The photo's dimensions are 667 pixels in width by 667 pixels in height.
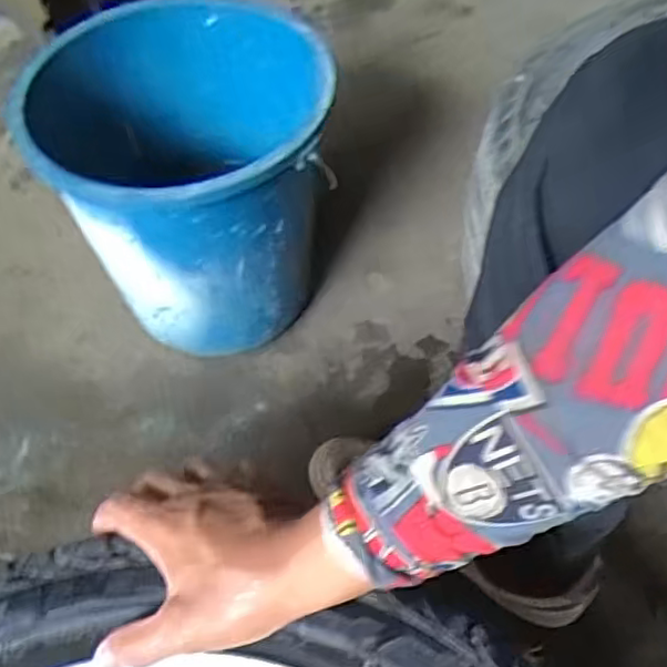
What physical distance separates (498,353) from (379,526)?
0.088 meters

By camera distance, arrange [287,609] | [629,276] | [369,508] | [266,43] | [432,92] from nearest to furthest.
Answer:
[629,276] → [369,508] → [287,609] → [266,43] → [432,92]

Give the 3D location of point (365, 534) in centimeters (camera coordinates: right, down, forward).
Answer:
(1.4, 8.7, 29.5)

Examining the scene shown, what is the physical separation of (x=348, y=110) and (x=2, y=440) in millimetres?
693

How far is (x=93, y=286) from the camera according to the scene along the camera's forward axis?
91.7 centimetres

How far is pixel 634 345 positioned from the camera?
0.765ft

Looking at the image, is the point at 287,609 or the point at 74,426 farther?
the point at 74,426

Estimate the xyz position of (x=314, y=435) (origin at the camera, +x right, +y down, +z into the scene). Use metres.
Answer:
(-0.021, 0.116, 0.775)

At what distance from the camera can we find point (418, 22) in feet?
4.065

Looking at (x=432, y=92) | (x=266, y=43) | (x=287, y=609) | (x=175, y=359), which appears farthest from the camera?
(x=432, y=92)

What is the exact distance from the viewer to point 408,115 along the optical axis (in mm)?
1156

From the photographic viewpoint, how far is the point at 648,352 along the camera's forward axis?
23.2 centimetres

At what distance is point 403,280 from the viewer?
2.983ft

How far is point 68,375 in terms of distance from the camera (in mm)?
854

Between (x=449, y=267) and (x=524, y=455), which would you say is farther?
(x=449, y=267)

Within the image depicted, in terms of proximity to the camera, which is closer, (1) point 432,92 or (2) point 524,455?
(2) point 524,455

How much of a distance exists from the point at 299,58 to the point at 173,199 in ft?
0.740

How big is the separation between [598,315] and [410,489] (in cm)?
10.0

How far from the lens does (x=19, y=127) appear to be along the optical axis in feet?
2.226

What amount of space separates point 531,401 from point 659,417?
4.2 centimetres

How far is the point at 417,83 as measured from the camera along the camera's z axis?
3.823 ft

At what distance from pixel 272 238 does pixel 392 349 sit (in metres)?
0.212

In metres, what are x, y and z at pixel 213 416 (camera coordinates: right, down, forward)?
(-0.135, 0.095, 0.789)
